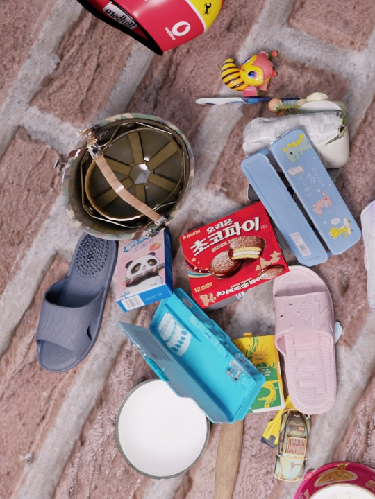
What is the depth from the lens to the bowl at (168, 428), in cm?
102.0
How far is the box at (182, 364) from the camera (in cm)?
97.5
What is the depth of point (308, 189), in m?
0.97
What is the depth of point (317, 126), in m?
0.98
